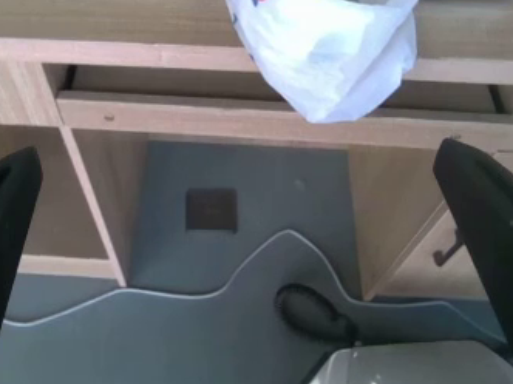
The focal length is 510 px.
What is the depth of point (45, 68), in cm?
51.9
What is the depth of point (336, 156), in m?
1.238
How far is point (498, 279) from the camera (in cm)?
10.8
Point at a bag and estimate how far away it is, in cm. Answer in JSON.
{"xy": [331, 43], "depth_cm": 35.6}
